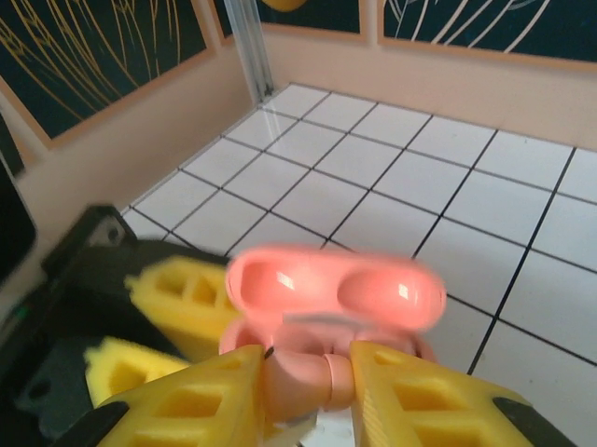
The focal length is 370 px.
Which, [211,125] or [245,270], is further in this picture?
[211,125]

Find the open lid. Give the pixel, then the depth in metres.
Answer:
[332, 289], 0.100 metres

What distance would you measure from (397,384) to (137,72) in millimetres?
645

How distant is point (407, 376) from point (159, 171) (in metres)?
0.62

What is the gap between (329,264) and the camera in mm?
98

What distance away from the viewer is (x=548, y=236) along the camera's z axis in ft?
1.33

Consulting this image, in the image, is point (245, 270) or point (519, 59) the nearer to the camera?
point (245, 270)

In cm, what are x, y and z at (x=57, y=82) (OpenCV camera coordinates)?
(-33.2, -20.0, 50.3)

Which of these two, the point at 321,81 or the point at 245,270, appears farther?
the point at 321,81

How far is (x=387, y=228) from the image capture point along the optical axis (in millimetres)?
453

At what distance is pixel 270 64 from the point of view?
0.75m

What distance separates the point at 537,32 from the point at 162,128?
0.57 meters

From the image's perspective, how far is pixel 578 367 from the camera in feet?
1.03

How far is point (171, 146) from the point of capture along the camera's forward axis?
67.5cm

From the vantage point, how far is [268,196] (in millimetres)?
530

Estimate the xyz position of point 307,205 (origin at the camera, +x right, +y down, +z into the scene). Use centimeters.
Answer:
(1.2, -3.0, 50.5)

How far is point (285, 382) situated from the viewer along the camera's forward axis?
0.264 ft

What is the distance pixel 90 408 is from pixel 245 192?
1.515ft
